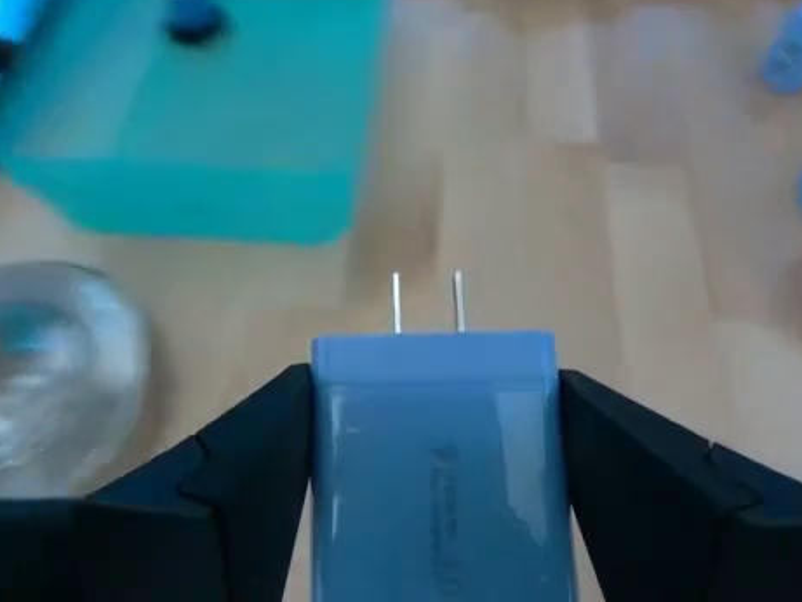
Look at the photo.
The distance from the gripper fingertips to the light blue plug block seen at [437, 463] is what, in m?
0.018 m.

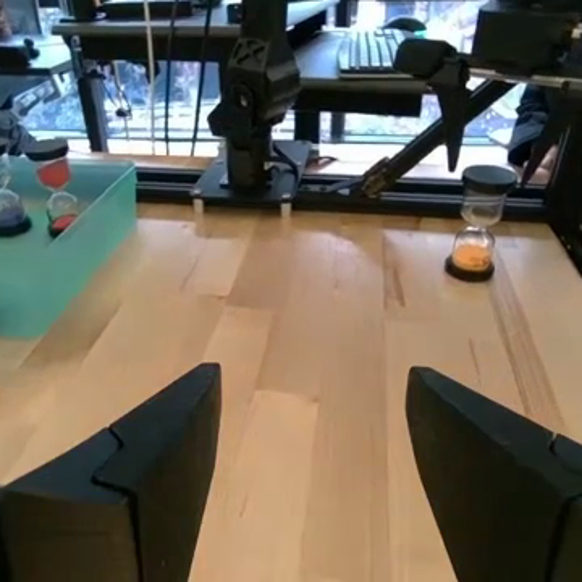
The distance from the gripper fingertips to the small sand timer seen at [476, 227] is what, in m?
0.435 m.

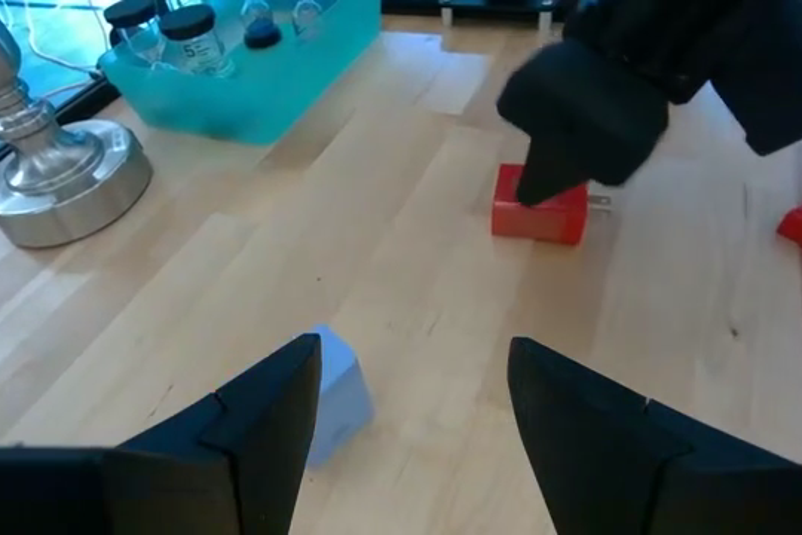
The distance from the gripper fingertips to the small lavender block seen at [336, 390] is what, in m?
0.103 m.

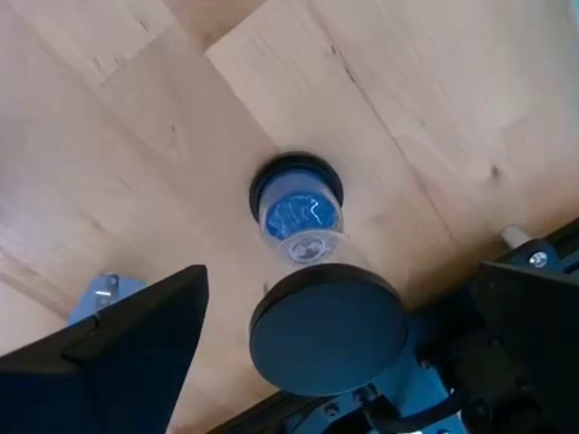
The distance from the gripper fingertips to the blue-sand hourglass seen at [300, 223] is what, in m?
0.062 m.

